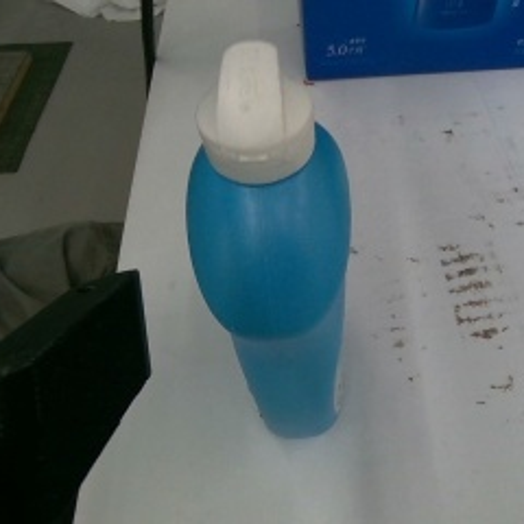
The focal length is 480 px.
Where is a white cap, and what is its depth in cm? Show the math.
Location: (256, 112)
Opposite edges: (232, 47), (276, 180)
Span in the image = √((276 − 232)² + (180 − 47)²) = 140 px
Actual span ≈ 3.8 cm
Distance from the camera = focal length × actual span ÷ span in the image = 480 × 3.8 ÷ 140 = 13.0 cm
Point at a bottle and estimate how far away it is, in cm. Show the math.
Location: (267, 204)
Opposite edges: (188, 239), (348, 239)
Span in the image = 348 − 188 = 160 px
Actual span ≈ 4.9 cm
Distance from the camera = focal length × actual span ÷ span in the image = 480 × 4.9 ÷ 160 = 14.7 cm
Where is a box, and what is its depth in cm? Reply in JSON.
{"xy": [370, 38], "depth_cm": 40.2}
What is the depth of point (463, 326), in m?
0.297
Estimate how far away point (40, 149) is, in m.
1.302
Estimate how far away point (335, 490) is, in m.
0.249
